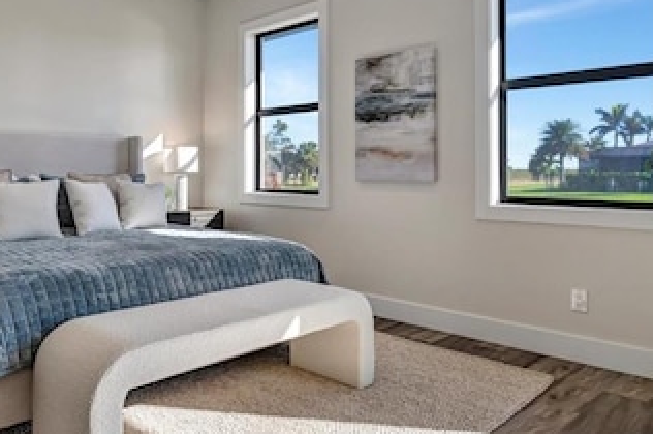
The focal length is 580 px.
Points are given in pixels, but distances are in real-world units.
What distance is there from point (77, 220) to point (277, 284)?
59.1 inches

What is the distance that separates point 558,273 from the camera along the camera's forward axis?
3.71 metres

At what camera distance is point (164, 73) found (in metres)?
5.16

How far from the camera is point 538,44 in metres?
3.79

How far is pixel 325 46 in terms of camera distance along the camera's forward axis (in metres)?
4.60

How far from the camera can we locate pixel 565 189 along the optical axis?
12.4 ft

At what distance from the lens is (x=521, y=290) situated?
385cm

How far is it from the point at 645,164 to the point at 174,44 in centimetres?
382

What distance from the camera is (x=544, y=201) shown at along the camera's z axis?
12.6 feet

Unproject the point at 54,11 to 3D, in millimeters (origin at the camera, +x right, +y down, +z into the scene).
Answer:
(-2187, -1659, 4236)

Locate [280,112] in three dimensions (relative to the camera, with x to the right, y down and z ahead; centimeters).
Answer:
(-44, -94, 516)

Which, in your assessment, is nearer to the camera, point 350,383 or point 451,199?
point 350,383

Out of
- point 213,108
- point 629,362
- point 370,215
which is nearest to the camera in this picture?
point 629,362

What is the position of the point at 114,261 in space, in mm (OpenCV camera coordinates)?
(-987, 209, 2587)

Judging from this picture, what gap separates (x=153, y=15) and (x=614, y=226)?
12.8ft

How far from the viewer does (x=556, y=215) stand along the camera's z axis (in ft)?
12.1

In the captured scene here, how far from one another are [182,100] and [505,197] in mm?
2993

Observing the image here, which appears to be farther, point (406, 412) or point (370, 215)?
point (370, 215)

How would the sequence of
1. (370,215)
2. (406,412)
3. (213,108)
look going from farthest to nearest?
(213,108), (370,215), (406,412)

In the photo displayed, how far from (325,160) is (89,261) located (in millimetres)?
2477

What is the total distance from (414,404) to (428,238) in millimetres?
1517

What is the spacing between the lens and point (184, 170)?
524cm
